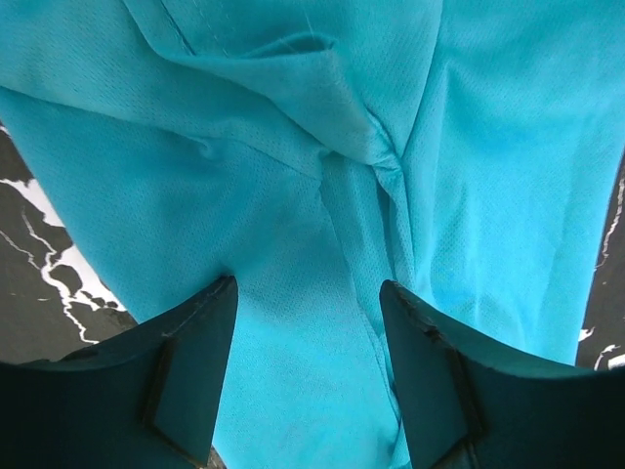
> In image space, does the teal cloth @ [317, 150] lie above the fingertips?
Yes
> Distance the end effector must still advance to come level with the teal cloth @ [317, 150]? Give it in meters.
0.031 m
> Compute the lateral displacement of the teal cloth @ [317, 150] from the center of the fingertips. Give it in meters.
Right by 0.003 m
